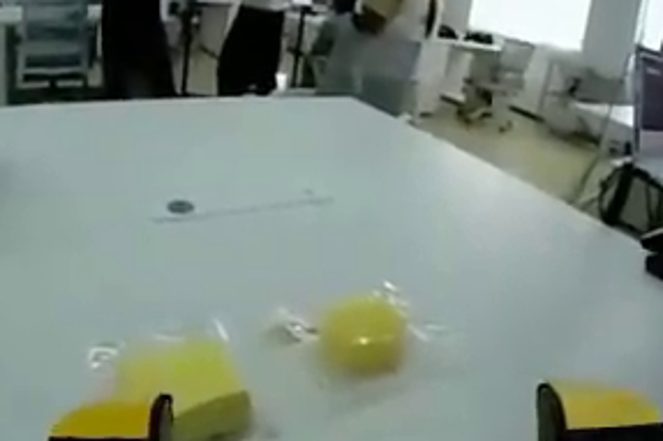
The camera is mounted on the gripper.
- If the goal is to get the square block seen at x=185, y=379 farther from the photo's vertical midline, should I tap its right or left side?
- right
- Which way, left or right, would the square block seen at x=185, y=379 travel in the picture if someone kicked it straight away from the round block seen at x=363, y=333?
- left
